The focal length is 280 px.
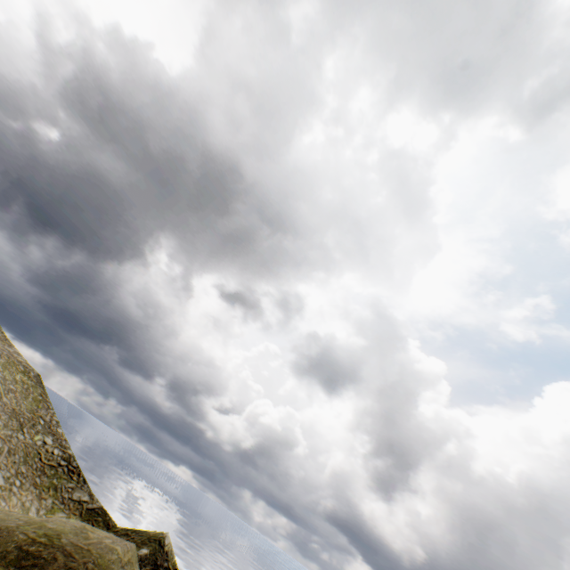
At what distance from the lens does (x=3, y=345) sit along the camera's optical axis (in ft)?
141

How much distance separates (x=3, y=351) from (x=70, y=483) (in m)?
21.1

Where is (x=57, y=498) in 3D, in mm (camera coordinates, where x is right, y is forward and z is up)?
(-24352, 30500, -22827)

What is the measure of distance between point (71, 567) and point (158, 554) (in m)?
23.3

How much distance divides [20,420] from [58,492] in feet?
30.4

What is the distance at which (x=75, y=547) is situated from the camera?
13.2 meters

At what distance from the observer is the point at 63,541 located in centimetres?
1330

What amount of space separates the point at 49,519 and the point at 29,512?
1879cm

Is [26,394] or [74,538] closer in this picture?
[74,538]

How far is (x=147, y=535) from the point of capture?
99.9 feet

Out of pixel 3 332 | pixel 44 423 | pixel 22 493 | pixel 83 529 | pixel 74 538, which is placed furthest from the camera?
pixel 3 332

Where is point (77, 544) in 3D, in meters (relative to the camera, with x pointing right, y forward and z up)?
(-9.81, 13.51, -12.30)

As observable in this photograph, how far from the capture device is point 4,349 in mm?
41531

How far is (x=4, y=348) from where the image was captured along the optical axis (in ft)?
138

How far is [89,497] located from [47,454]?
277 inches

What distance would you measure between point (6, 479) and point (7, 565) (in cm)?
2273

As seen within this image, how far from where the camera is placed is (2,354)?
37500mm

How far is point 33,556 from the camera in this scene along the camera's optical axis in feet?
39.3

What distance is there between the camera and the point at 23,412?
112ft

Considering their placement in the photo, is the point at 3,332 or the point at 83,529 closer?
the point at 83,529

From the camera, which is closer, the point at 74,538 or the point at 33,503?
the point at 74,538

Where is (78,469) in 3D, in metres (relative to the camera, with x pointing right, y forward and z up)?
(-25.32, 35.00, -22.70)

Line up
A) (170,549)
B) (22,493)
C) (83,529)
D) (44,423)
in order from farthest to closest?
(44,423) → (170,549) → (22,493) → (83,529)
